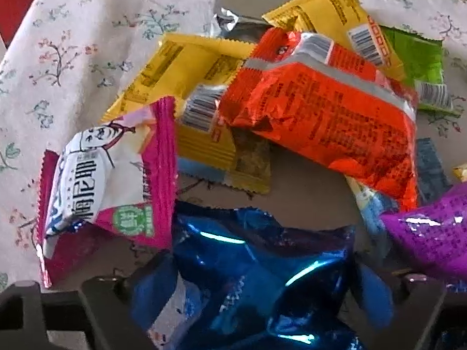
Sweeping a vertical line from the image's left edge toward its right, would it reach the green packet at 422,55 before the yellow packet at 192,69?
No

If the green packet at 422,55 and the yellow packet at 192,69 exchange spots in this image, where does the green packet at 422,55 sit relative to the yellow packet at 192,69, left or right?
Left

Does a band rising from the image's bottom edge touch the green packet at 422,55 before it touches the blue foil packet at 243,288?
No

